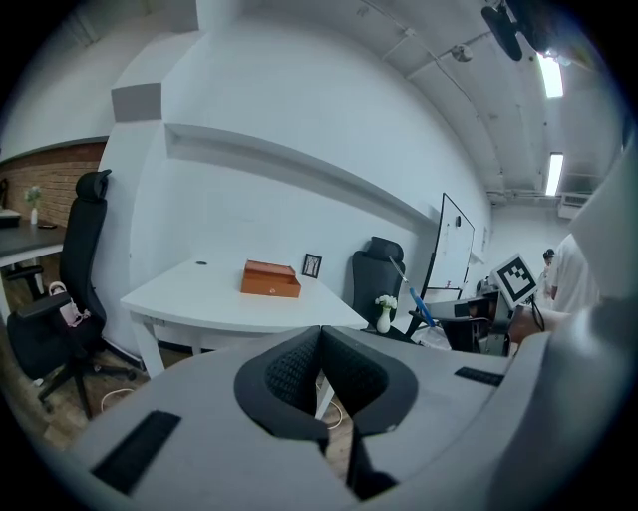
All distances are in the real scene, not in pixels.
Q1. Straight-line distance, the spot at pixel [399, 275] to the spot at pixel [233, 247]?
A1. About 135.7 cm.

Q2. Straight-line distance, the spot at pixel [313, 157] to the spot at pixel [230, 313]?
A2. About 92.1 cm.

Q3. Straight-line distance, the spot at pixel [381, 139] to the spot at pixel [376, 263]?
A3. About 104.5 cm.

Q4. Say the depth of the spot at pixel [385, 214].
A4. It's roughly 131.6 cm from the lens.

